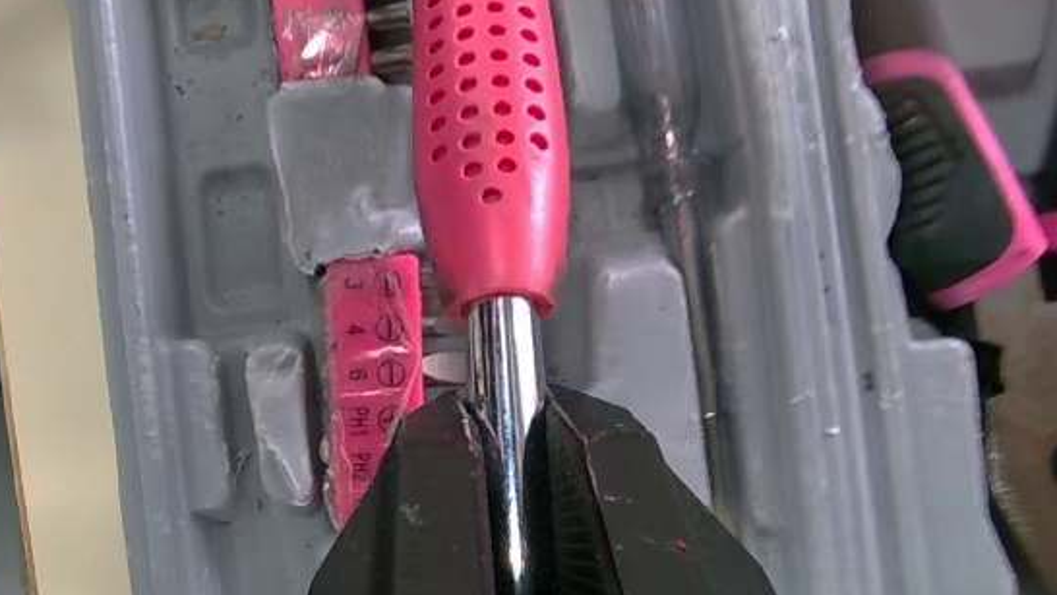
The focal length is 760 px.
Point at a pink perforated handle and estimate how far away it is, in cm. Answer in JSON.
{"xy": [490, 117], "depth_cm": 10.5}
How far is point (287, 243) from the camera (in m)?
0.13
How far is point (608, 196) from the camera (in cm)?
13.4
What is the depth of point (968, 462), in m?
0.12
